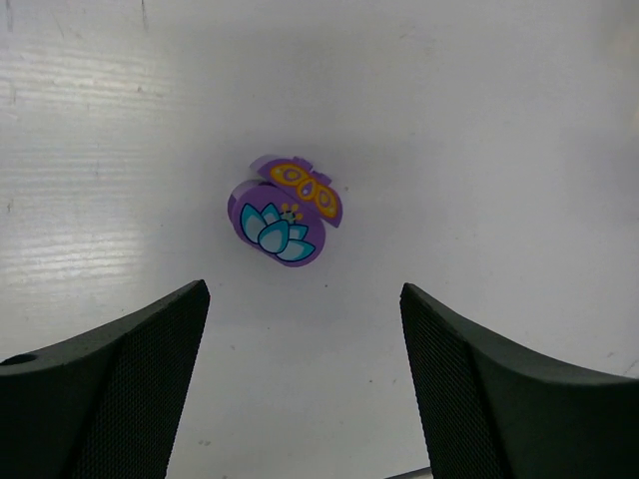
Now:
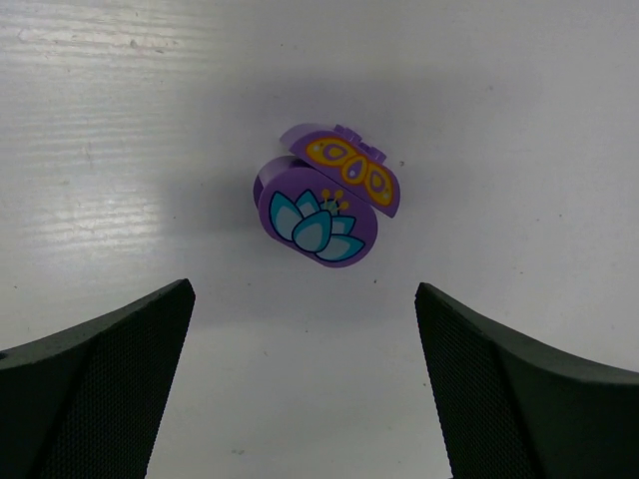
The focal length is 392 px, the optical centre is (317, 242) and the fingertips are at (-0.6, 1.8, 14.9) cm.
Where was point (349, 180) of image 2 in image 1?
[303, 196]
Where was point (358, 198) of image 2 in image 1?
[310, 211]
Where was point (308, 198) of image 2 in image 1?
[270, 209]
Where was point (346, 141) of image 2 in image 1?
[301, 167]
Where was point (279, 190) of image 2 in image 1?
[248, 202]
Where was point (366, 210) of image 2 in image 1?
[316, 221]
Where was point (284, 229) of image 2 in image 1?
[251, 233]
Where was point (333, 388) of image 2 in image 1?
[292, 383]
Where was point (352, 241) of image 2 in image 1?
[306, 246]
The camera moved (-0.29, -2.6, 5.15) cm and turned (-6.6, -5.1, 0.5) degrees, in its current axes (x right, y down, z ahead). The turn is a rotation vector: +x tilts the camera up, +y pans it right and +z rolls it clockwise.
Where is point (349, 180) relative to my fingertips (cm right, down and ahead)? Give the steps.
Match in image 1: (303, 196)
Lens distortion: small
Corrected for the turn = (303, 196) rotated by (6.6, 5.1, -0.5) degrees = (337, 149)
Parallax in y = 149 - 180 = -31 px
Pixels from centre = 149 - 242 = -93 px
Depth = (focal length × move down - pixels from centre × move ahead) / parallax = (392 × (-2.6) - (-93) × 5.15) / (-31) = (-1019.2 - (-478.95)) / (-31) = -540.25 / (-31) = 17.4 cm
Right of the camera = (x - centre x) × depth / focal length = (349 - 317) × 17.4 / 392 = 1.4 cm
Down from the camera = (y - centre y) × depth / focal length = (180 - 242) × 17.4 / 392 = -2.8 cm
Offset = (right, down, depth) - fingertips = (1.4, -2.8, 17.4) - (-0.6, 1.8, 14.9) = (2.0, -4.6, 2.5) cm
Is that point where the fingertips would close? no
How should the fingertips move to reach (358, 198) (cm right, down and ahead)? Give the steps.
Match in image 1: (310, 211)
Lens distortion: small
Corrected for the turn = (310, 211) rotated by (6.6, 5.1, -0.5) degrees = (345, 165)
Parallax in y = 165 - 198 = -33 px
Pixels from centre = 165 - 242 = -77 px
Depth = (focal length × move down - pixels from centre × move ahead) / parallax = (392 × (-2.6) - (-77) × 5.15) / (-33) = (-1019.2 - (-396.55)) / (-33) = -622.65 / (-33) = 18.9 cm
Right of the camera = (x - centre x) × depth / focal length = (358 - 317) × 18.9 / 392 = 2.0 cm
Down from the camera = (y - centre y) × depth / focal length = (198 - 242) × 18.9 / 392 = -2.1 cm
Offset = (right, down, depth) - fingertips = (2.0, -2.1, 18.9) - (-0.6, 1.8, 14.9) = (2.6, -3.9, 4.0) cm
Is that point where the fingertips would close? no
